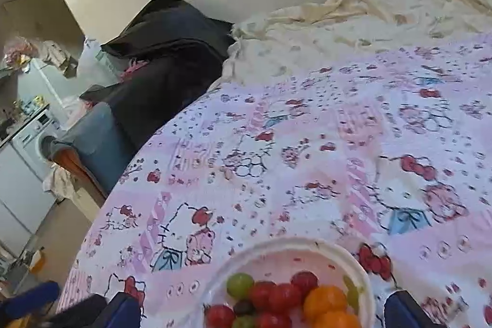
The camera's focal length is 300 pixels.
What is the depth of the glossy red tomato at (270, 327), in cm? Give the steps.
Real size ≈ 3.4 cm
Edges: (257, 327), (291, 327)
Size in the image = 291 − 257 = 34 px
Distance from the camera = focal length × real size / size in the image = 300 × 3.4 / 34 = 30.0 cm
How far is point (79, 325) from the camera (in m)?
0.138
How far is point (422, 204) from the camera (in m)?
0.314
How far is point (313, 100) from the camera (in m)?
0.611
